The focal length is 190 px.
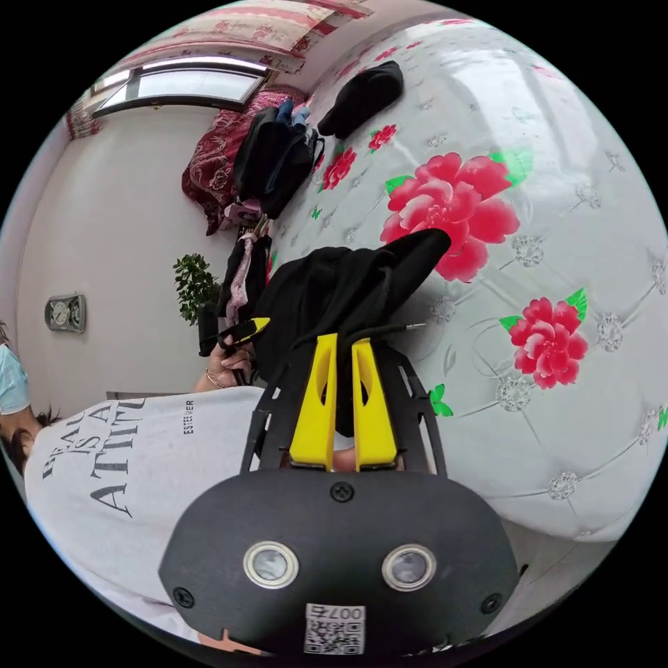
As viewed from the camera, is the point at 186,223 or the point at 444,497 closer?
the point at 444,497

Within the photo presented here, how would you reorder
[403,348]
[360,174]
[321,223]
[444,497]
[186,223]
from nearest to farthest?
[444,497]
[403,348]
[360,174]
[321,223]
[186,223]

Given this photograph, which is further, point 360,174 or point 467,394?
point 360,174

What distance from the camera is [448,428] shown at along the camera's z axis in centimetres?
19.3

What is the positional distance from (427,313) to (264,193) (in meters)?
0.849

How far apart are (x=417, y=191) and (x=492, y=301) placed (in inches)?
8.12

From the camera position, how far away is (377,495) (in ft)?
0.141

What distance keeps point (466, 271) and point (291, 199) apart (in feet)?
2.590

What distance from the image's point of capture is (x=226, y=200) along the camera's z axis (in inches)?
41.51

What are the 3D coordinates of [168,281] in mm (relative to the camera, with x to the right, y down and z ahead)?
(-1305, -469, 1149)

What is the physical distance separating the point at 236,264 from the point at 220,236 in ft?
3.168

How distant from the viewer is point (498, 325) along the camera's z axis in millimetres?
160

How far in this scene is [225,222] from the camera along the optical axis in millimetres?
1217

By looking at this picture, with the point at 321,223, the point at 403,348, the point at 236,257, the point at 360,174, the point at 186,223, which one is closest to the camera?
the point at 403,348

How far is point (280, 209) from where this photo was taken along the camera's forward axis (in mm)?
739

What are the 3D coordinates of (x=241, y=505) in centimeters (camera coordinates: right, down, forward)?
(-2.6, 4.5, 3.9)

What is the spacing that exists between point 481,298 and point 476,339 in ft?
0.149

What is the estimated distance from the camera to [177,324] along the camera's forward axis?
123.3cm

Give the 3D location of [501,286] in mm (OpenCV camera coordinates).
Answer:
(174, -58, 156)

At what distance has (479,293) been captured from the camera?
17.6 cm

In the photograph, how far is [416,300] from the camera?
0.244 meters

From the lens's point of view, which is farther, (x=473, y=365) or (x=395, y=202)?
(x=395, y=202)

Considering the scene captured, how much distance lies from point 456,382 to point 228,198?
1.616 metres
